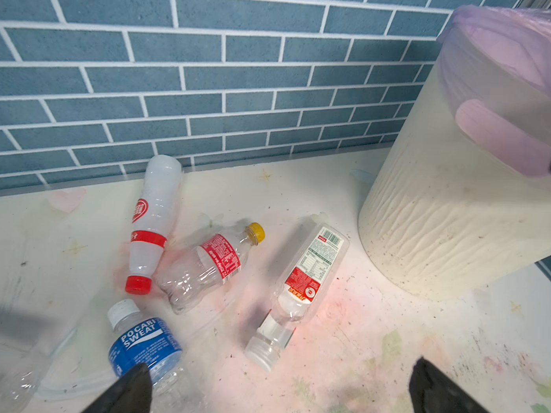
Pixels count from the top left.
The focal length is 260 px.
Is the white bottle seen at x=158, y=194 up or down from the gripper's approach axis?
It's down in the gripper's frame.

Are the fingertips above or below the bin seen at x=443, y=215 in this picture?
In the picture, the fingertips are below the bin seen at x=443, y=215.

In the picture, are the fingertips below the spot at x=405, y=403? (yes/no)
No.

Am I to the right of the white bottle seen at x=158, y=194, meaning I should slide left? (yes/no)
yes

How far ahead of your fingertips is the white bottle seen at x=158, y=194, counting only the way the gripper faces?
Approximately 30.0 centimeters.

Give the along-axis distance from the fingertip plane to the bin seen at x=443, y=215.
Around 21.0 centimeters forward.

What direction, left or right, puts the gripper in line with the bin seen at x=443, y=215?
Right, that's it.

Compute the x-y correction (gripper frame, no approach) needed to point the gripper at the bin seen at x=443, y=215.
Go 18.9 centimeters right and 5.1 centimeters down.

